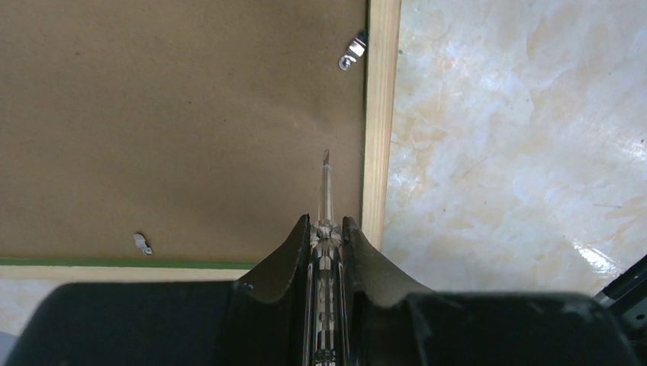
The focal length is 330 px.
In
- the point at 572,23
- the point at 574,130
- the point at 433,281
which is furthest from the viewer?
the point at 433,281

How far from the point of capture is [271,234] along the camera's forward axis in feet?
0.823

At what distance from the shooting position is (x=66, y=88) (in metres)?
0.200

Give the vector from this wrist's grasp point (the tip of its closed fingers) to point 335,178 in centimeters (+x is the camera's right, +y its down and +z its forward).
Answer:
(0.4, -2.2, 7.1)

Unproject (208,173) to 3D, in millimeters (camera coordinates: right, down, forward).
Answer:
(-83, -7, 229)

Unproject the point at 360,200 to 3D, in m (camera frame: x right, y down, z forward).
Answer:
(0.022, 0.012, 0.228)

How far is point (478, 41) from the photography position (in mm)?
184

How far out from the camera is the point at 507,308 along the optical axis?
0.032 metres

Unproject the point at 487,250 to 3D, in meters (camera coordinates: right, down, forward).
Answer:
(0.123, 0.053, 0.256)

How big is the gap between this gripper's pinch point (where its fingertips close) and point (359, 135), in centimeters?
7.5

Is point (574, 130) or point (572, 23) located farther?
point (574, 130)

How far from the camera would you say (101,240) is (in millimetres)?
265

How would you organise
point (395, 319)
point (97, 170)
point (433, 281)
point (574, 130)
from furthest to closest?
1. point (433, 281)
2. point (97, 170)
3. point (574, 130)
4. point (395, 319)

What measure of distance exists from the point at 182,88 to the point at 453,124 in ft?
0.551

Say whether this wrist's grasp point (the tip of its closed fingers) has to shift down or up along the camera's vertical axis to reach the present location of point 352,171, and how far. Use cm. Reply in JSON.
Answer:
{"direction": "up", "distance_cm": 2.7}

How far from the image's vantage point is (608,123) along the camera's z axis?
0.203 m

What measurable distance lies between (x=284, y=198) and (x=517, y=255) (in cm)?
18.7

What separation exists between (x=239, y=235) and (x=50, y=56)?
16.2cm

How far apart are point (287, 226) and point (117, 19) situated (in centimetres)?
16.3

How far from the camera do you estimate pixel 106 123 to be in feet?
0.697

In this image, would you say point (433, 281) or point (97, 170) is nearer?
point (97, 170)

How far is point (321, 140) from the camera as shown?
20.7 cm

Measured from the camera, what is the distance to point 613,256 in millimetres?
253

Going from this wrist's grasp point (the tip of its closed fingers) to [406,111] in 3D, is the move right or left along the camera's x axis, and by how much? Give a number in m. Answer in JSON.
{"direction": "right", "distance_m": 0.048}

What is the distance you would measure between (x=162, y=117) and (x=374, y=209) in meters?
0.153

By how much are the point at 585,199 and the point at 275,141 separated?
219 millimetres
